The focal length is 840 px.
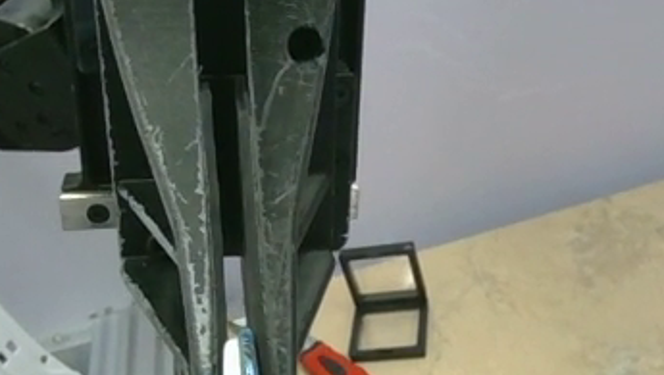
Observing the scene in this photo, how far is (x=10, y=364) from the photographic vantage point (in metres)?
0.53

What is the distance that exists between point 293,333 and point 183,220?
0.03m

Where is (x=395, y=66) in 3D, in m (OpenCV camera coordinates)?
(0.058, -0.110, 0.787)

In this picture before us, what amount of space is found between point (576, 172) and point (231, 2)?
0.74 metres

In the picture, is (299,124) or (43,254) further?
(43,254)

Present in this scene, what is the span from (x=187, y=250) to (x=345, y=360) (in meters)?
0.59

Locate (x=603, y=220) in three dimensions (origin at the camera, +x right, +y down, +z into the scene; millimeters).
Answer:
(267, 34, 833)

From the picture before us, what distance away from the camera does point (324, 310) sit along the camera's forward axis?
0.82 metres

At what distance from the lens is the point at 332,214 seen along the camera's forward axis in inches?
8.70

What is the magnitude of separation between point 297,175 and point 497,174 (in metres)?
0.71

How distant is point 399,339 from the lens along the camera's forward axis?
758 mm

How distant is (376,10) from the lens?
758 mm

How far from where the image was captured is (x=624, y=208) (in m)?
0.84

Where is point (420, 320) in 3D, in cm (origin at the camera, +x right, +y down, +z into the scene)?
(8.1, 12.4, 76.8)

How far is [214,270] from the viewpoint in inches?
6.40

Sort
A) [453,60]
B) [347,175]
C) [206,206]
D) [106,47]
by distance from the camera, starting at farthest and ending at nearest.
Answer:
[453,60] > [347,175] > [106,47] > [206,206]

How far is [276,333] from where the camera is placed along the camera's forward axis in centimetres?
15.8

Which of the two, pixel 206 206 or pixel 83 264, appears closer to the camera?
pixel 206 206

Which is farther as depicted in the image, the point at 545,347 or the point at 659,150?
the point at 659,150

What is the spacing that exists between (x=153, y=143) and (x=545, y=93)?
701mm

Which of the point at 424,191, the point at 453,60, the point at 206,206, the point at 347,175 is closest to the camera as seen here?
the point at 206,206

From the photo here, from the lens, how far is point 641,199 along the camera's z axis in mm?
845

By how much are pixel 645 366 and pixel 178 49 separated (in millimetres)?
595
